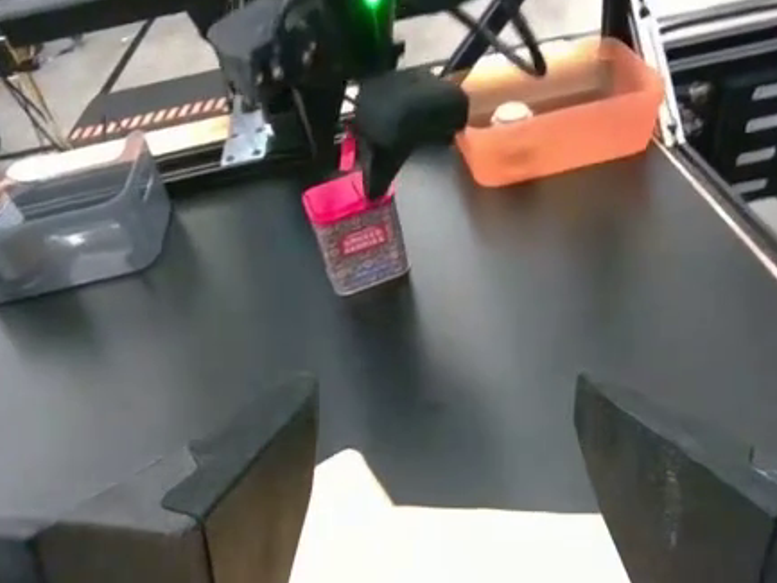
Question: What is the true 3D distance from the small spice jar seen at 357,226 to the orange tray seen at 609,108 in cm? Use a full sentence.
Answer: The small spice jar seen at 357,226 and the orange tray seen at 609,108 are 25.6 centimetres apart.

Question: Guess the length of the small spice jar seen at 357,226. Report lengths in cm. Use a full sentence.
Answer: Judging from the image, the small spice jar seen at 357,226 is about 9.2 centimetres long.

Question: Would the small spice jar seen at 357,226 make it through a 4 centimetres-wide passage?
Answer: Nope.

